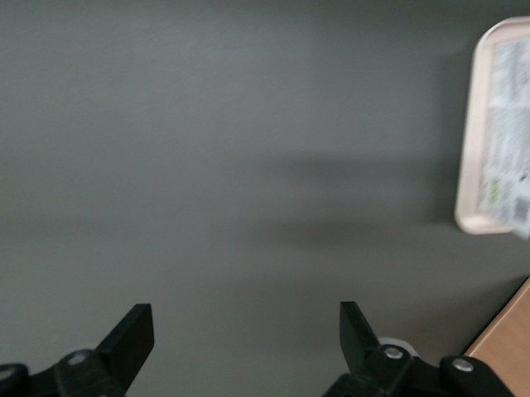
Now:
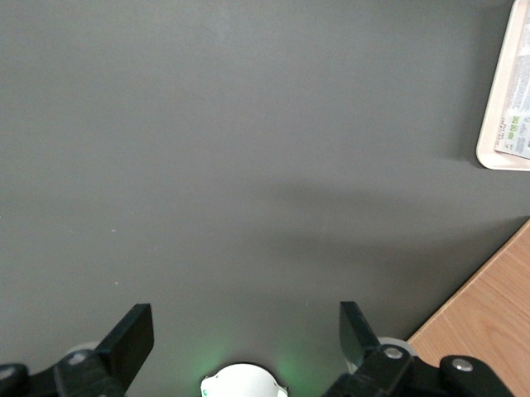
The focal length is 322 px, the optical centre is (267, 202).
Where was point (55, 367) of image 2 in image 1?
on the gripper
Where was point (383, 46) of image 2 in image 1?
[330, 110]
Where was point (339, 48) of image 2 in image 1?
[279, 117]
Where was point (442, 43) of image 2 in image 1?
[400, 100]
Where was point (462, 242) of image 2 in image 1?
[452, 312]
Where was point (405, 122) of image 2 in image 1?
[368, 191]
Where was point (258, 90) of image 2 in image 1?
[191, 173]
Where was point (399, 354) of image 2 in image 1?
on the gripper
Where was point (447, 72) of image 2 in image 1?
[410, 131]
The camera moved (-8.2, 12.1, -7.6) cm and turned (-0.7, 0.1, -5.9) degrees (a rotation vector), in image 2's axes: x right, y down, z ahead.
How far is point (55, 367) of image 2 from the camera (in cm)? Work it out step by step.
Same point in image 1: it moves with the camera, so can't triangulate
Depth by eye ≈ 10.0 cm
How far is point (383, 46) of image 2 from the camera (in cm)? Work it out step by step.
Same point in image 1: (330, 110)
Lens distortion: small
With the camera's turn undone = (330, 110) rotated by (0.7, -0.1, 5.9) degrees = (339, 113)
Disparity in y = 113 - 46 = 67 px
Pixels from centre = 113 - 202 = -89 px
Depth = (focal length * move down - pixels from centre * move ahead) / disparity = (322 * 12.1 - (-89) * (-7.6)) / 67 = (3896.2 - 676.4) / 67 = 3219.8 / 67 = 48.1 cm
